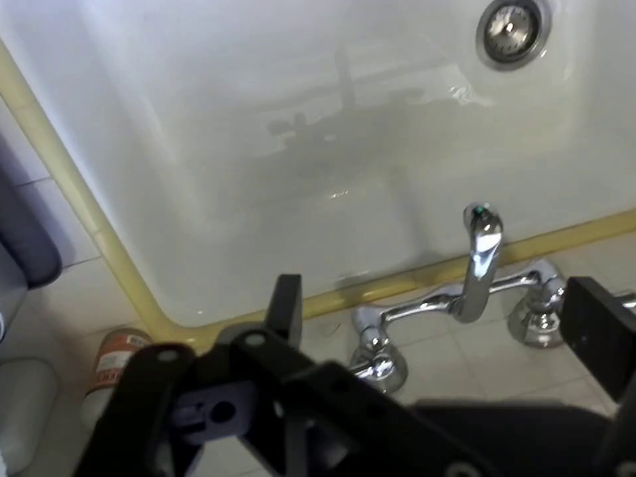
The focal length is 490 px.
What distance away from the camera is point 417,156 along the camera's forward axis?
0.761 meters

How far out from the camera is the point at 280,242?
751 millimetres

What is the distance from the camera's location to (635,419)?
0.080m

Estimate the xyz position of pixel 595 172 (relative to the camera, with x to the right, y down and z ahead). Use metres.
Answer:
(0.419, -0.100, 0.719)

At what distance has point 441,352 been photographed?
0.584m

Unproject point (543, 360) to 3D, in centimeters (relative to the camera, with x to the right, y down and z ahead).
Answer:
(25.7, 13.9, 54.3)

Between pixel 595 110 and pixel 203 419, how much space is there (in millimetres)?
789

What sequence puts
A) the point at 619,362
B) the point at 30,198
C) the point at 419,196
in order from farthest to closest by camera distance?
the point at 419,196 → the point at 30,198 → the point at 619,362

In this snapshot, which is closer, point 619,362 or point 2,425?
point 619,362

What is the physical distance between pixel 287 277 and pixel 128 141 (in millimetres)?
559

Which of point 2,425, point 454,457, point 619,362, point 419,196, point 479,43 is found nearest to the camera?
point 454,457

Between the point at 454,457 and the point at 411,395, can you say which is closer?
the point at 454,457

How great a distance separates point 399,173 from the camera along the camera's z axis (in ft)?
2.536

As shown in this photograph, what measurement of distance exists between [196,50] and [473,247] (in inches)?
17.41

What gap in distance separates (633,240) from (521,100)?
10.32 inches

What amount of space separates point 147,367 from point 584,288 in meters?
0.122

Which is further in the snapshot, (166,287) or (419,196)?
(419,196)

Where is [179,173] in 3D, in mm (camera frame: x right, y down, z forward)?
(-201, -95, 719)

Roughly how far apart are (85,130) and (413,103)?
43.8 centimetres

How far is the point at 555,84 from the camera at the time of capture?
0.727 m

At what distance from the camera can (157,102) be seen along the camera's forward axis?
2.173 feet

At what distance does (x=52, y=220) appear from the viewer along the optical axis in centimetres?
54.8

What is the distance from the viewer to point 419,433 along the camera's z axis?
75 mm
